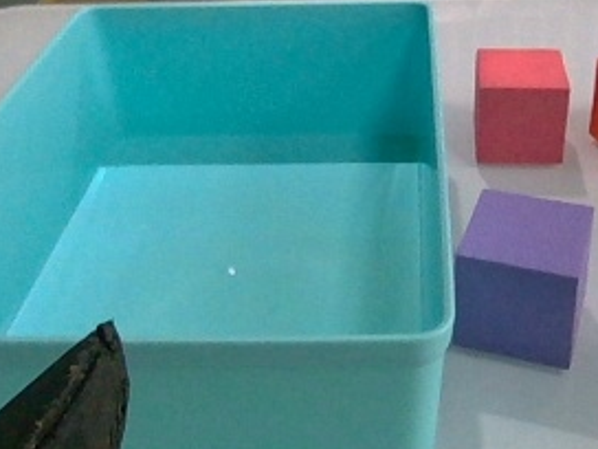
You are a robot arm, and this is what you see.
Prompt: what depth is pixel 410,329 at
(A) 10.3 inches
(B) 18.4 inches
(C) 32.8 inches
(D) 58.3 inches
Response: (B) 18.4 inches

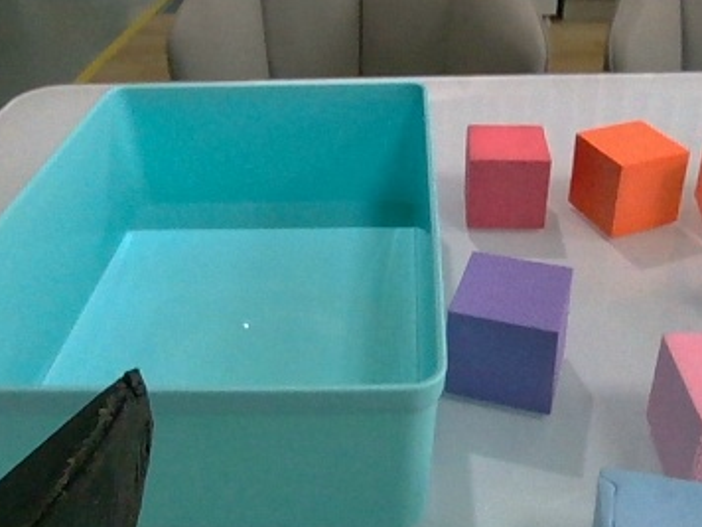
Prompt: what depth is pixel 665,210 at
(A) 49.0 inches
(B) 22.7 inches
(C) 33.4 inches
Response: (B) 22.7 inches

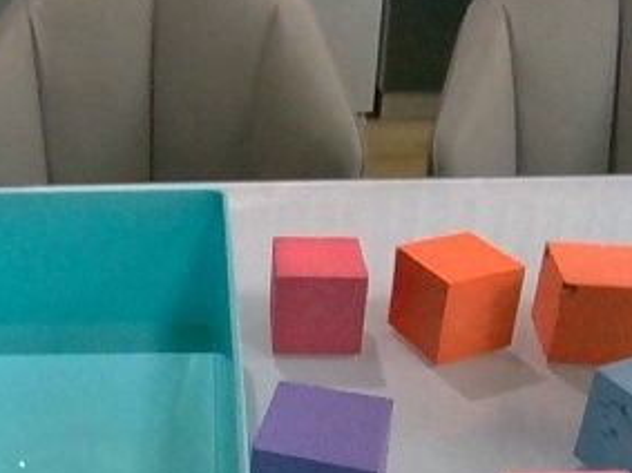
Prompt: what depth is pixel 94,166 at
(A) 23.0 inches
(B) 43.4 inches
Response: (B) 43.4 inches

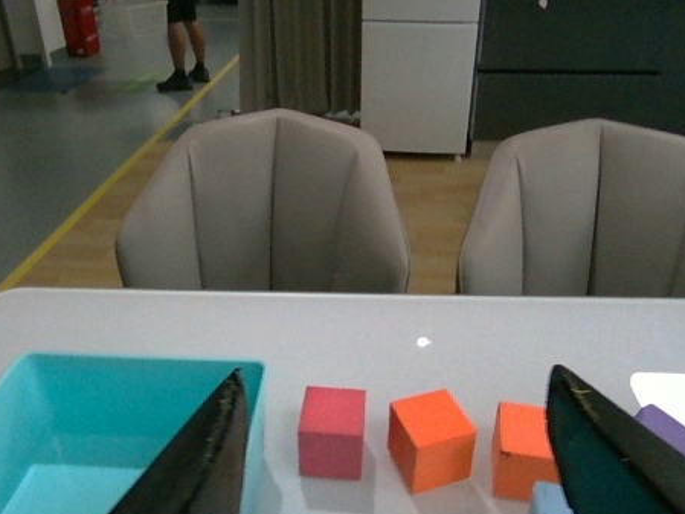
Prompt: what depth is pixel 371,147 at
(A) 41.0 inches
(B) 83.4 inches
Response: (A) 41.0 inches

